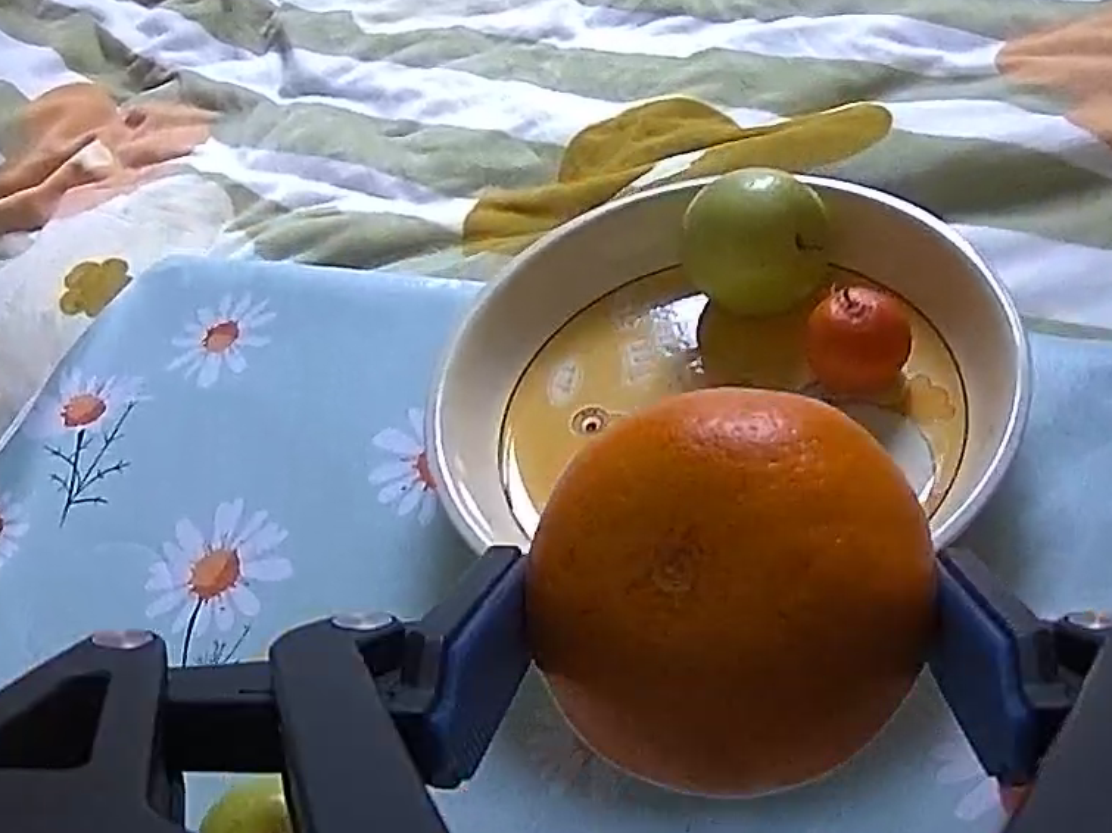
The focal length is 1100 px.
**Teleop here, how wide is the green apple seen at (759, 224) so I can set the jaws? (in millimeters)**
Approx. 53 millimeters.

